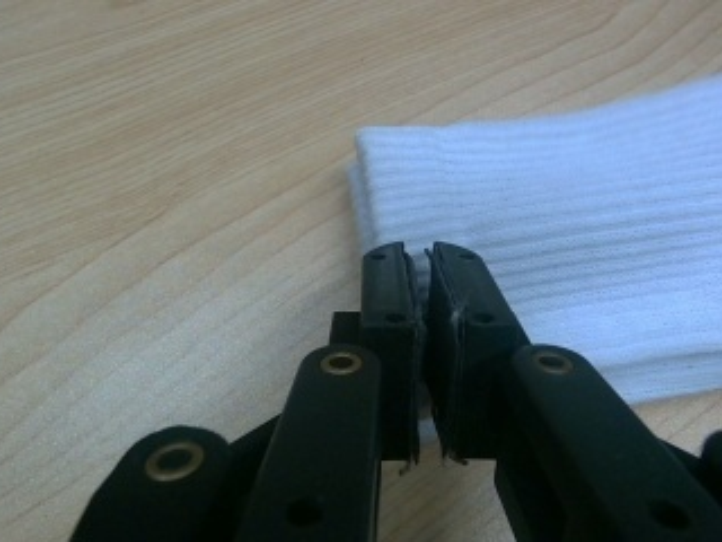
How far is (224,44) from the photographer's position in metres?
0.167

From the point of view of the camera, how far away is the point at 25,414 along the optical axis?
11.5 centimetres

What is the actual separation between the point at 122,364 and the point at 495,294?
9.1cm

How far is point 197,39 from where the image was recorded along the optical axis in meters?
0.168

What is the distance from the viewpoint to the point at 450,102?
0.152 metres

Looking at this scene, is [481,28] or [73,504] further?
[481,28]

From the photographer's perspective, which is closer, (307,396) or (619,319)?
(307,396)

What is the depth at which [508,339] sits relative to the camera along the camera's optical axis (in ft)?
0.243

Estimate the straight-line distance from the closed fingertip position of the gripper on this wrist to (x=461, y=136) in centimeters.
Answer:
4.9

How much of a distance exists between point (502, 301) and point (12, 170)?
14.7cm

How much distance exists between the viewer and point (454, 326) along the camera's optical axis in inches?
3.03

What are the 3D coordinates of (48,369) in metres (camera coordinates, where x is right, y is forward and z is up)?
(-0.076, 0.120, -0.024)

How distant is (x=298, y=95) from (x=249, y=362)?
0.282 feet

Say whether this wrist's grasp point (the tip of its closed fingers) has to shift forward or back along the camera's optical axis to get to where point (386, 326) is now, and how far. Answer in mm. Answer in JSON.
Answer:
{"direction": "back", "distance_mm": 39}

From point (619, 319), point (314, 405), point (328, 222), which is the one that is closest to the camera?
point (314, 405)

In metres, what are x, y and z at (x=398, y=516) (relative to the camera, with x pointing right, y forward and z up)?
(0.008, 0.103, -0.052)

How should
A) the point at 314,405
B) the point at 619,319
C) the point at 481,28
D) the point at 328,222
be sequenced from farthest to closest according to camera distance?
1. the point at 481,28
2. the point at 328,222
3. the point at 619,319
4. the point at 314,405

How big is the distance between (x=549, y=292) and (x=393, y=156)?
4.8cm

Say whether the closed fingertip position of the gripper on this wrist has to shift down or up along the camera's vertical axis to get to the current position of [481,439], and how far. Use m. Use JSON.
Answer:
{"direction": "down", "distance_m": 0.020}

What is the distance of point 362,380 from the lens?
67mm

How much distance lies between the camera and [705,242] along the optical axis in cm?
10.7

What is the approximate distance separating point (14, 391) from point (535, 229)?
128 millimetres

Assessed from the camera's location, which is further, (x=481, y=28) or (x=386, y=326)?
(x=481, y=28)

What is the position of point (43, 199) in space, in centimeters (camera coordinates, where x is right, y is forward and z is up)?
(-9.1, 14.1, 2.0)

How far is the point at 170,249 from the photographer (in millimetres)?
133

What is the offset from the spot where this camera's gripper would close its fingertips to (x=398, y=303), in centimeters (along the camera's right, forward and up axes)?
(-0.6, -3.4, 0.2)

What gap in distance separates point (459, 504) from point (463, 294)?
0.166 feet
